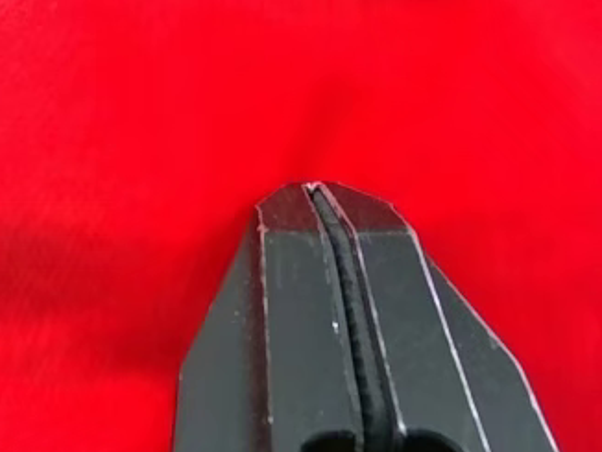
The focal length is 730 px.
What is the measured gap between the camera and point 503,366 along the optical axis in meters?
0.068

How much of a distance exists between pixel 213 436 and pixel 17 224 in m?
0.041

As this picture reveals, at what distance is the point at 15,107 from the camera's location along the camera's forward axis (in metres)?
0.093

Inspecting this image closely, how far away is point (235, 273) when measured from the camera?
0.073m

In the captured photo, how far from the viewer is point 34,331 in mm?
84

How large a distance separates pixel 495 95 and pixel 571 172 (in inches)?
0.67

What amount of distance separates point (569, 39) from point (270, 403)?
0.081 m

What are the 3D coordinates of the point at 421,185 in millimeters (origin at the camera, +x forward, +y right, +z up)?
(102, 16, 6)

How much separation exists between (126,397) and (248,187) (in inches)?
1.22

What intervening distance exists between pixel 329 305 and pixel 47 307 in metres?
0.036

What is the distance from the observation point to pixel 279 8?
11.4 cm

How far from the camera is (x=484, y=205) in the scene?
3.88 inches

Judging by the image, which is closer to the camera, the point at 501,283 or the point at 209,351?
the point at 209,351

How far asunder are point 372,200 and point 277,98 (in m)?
0.028

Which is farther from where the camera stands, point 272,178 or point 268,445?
point 272,178

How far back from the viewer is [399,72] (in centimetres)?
11.4

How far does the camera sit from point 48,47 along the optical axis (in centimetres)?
9.9

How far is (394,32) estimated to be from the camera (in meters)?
0.119

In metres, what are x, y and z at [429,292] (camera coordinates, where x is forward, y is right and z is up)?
(0.072, 0.012, -0.006)

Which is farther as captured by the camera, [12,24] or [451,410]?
[12,24]

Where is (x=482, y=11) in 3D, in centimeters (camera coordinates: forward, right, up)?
(12.0, 3.0, 3.5)
